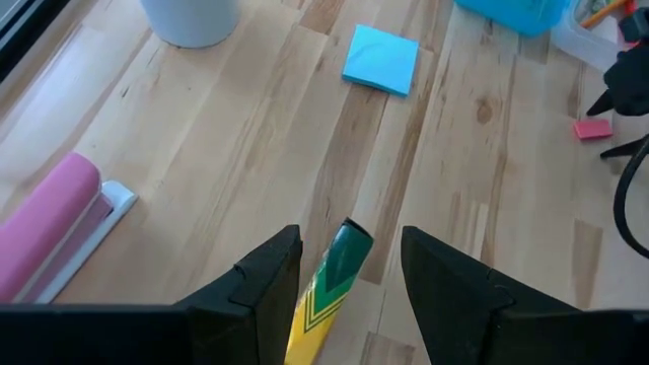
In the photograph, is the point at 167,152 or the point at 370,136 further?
the point at 370,136

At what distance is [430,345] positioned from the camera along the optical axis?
0.083 metres

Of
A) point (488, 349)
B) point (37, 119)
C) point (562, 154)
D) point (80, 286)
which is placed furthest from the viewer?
point (562, 154)

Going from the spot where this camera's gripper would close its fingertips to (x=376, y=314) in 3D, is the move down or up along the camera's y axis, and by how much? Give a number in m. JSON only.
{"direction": "down", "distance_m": 0.098}

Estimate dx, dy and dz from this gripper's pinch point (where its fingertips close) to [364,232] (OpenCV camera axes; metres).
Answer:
(0.017, 0.015, 0.129)

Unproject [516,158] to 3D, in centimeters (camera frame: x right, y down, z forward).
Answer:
(21.3, -3.0, 36.6)

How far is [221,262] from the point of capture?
11.58 inches

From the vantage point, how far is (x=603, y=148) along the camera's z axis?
1.263 ft

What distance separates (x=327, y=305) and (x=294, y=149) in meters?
0.164

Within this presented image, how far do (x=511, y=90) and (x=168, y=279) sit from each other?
0.425 m

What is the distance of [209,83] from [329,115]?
13.1cm

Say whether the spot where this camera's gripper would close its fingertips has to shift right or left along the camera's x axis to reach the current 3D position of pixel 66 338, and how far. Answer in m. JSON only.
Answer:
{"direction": "left", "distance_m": 0.038}

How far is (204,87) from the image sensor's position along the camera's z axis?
0.344 metres

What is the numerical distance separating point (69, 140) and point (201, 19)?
17.2cm

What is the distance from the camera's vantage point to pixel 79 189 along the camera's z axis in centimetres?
22.2

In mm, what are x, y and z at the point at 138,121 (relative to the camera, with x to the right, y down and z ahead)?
(-187, -64, 324)

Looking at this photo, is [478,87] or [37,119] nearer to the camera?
[37,119]

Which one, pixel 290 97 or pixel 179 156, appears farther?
pixel 290 97

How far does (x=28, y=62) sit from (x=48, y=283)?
234mm

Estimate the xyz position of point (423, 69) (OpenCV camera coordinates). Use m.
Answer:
(0.114, -0.138, 0.388)

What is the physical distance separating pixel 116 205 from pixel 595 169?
1.651 ft

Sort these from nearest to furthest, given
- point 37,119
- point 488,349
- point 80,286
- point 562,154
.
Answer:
point 488,349
point 80,286
point 37,119
point 562,154

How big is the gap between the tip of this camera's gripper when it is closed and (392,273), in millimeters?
217

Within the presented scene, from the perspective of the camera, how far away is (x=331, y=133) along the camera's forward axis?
347 millimetres

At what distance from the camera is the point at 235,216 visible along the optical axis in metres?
0.308

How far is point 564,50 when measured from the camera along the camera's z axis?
1.372 feet

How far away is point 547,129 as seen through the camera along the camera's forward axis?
0.383 meters
